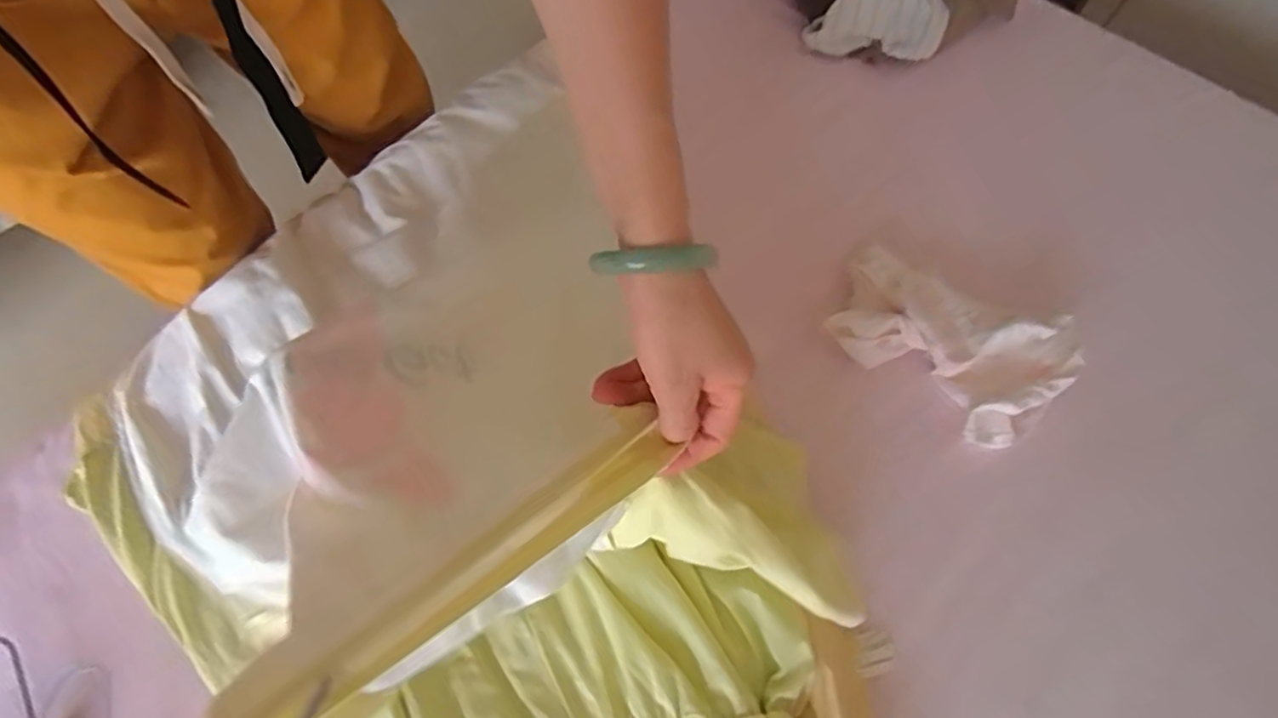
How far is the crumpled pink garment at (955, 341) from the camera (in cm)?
60.1
